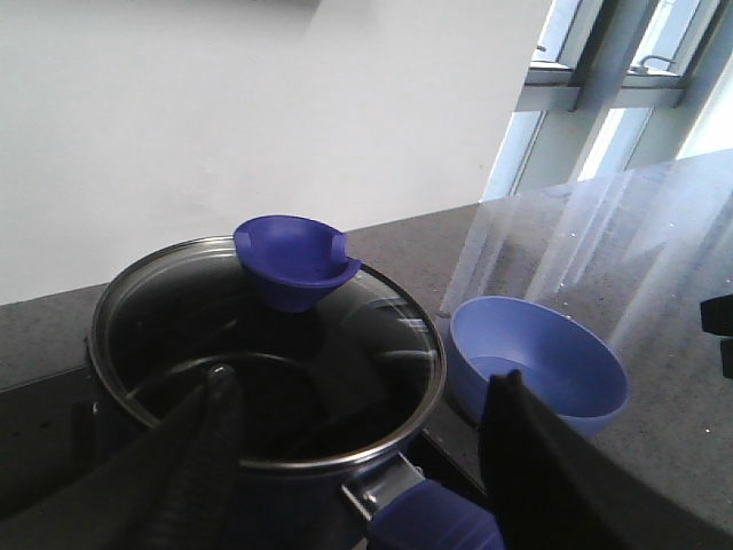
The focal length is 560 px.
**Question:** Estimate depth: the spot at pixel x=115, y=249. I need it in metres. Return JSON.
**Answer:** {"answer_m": 0.500}

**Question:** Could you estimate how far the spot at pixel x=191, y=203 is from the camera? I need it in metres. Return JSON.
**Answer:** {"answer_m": 0.533}

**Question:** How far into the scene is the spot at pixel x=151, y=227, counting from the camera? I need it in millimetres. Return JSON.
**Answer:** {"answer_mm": 515}

